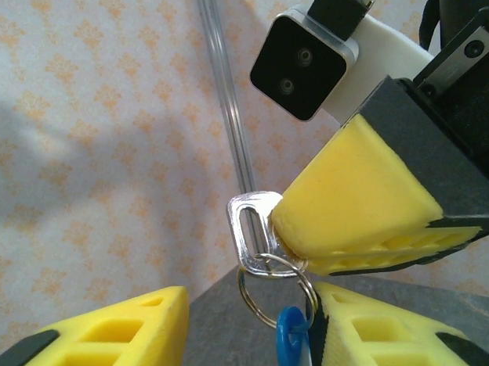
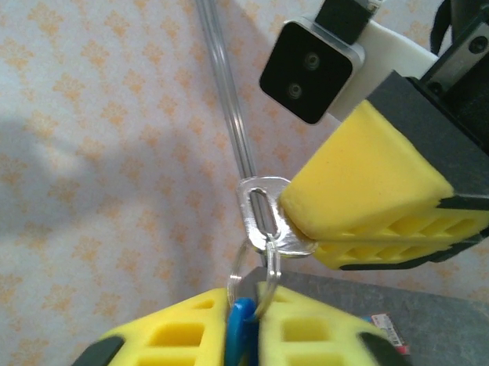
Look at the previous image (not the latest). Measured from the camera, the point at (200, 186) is 83.2 centimetres away.
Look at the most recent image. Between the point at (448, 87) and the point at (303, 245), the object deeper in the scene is the point at (448, 87).
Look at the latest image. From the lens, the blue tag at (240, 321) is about 6.9 centimetres away.
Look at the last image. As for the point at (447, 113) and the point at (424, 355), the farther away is the point at (424, 355).
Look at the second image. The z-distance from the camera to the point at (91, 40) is 61.8 centimetres.
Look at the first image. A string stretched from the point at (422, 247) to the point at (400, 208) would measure 2.8 centimetres.
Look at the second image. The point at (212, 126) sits 86.1 centimetres from the camera.
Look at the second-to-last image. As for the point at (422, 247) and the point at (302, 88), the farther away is the point at (302, 88).
